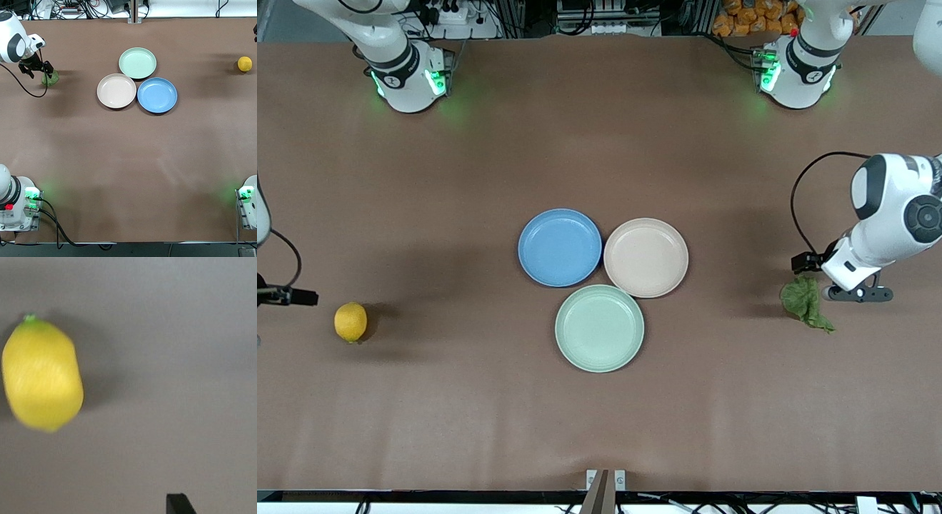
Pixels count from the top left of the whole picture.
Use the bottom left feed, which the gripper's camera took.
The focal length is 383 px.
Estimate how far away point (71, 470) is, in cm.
36.7
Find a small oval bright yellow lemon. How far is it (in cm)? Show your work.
Pixel: (42, 374)
Edges: (27, 314), (53, 431)
Apparent size = sqrt((53 - 27)^2 + (431 - 314)^2) = 120 px
Physical size ≈ 9.8 cm
Distance from the camera = focal length * physical size / apparent size = 383 * 9.8 / 120 = 31.3 cm
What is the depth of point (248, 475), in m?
0.368
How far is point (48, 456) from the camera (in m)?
0.363
